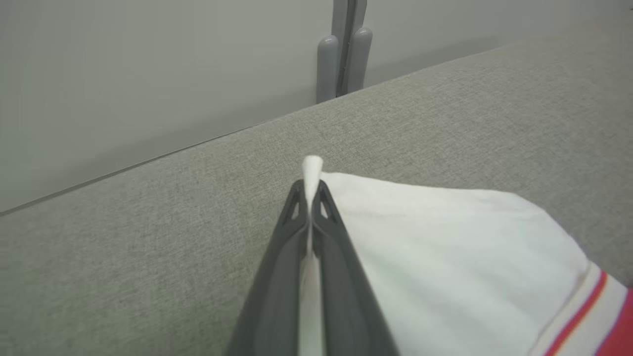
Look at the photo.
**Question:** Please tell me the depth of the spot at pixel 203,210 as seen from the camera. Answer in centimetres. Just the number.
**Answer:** 13.7

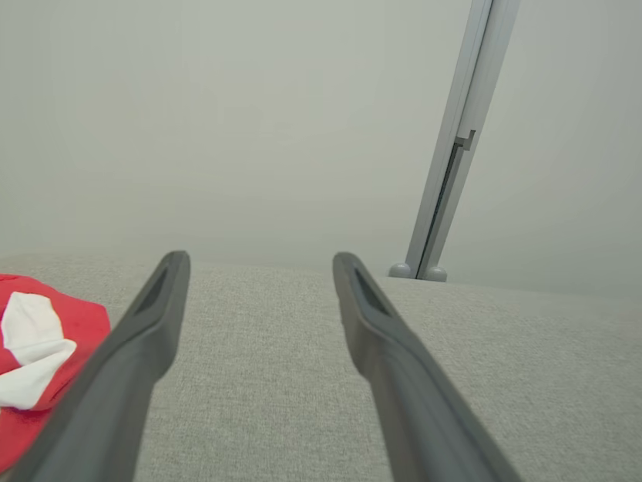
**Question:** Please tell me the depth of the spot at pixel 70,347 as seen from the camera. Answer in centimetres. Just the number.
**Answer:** 22.2

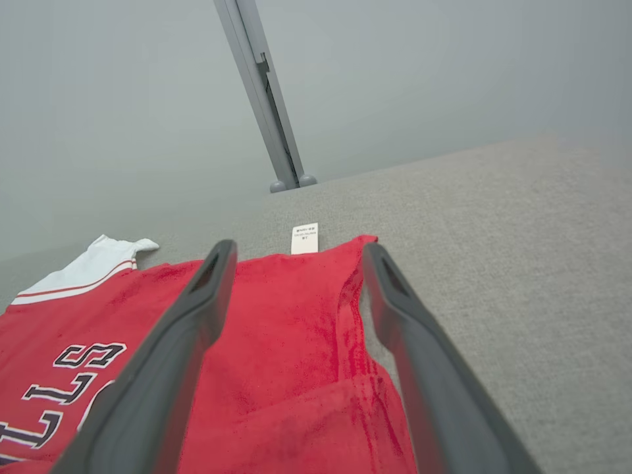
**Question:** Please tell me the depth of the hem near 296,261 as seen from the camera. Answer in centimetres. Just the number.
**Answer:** 28.1

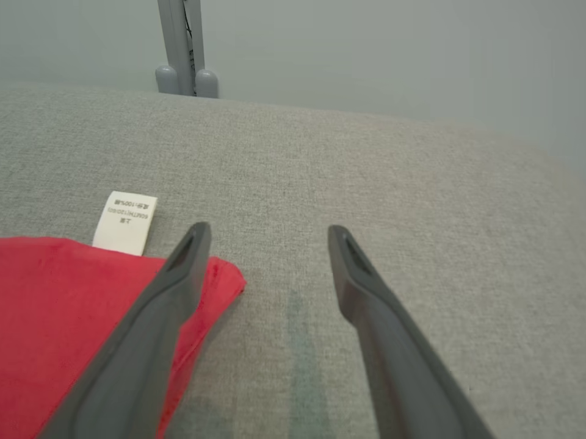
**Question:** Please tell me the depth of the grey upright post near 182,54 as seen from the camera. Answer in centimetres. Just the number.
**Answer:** 47.7

